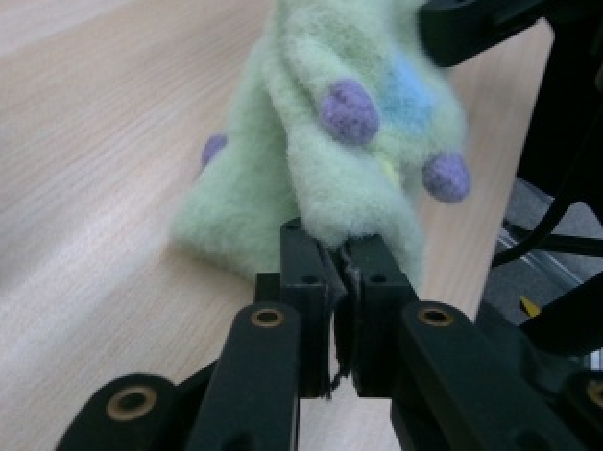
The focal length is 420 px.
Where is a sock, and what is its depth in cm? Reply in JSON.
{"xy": [337, 154], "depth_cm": 9.2}
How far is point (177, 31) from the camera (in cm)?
17.5
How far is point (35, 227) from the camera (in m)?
0.115
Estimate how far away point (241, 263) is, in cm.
12.1
